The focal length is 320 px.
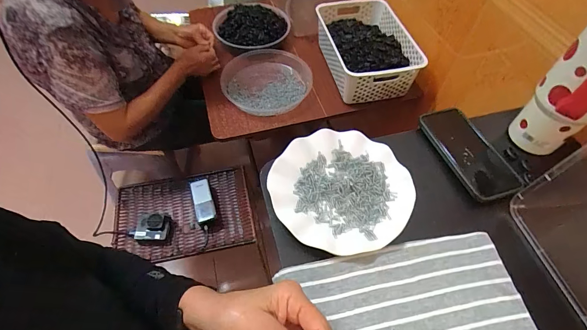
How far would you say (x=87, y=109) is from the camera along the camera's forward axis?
71.9 centimetres

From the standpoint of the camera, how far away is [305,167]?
0.450m

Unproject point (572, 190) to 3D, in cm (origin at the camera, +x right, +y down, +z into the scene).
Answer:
(40.0, 3.6, 45.6)

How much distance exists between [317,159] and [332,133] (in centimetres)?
4.8

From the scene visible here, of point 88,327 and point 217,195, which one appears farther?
point 217,195

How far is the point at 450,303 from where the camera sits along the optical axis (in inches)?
14.25

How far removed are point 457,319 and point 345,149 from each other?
0.821ft

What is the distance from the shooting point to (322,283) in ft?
1.212

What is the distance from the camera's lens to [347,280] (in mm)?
372

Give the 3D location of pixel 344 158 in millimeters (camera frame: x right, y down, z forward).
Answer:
(75, -9, 464)

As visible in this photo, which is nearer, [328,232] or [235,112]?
[328,232]

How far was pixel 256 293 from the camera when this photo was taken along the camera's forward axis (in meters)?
0.296

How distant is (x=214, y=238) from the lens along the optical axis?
2.808ft

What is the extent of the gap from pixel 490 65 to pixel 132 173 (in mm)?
1115

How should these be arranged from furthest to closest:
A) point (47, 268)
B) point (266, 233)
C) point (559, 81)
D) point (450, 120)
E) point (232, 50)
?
point (266, 233) → point (232, 50) → point (450, 120) → point (559, 81) → point (47, 268)

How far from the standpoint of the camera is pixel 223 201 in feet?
3.009

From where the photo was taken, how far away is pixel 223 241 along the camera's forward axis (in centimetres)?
84.7

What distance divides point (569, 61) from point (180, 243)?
84.7cm

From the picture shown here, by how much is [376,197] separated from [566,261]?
1.049 feet

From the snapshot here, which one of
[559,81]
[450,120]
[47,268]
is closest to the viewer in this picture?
[47,268]

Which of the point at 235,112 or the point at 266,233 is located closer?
the point at 235,112

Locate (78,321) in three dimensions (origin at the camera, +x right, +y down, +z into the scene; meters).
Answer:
(-0.243, 0.177, 0.359)

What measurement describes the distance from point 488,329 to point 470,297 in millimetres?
35
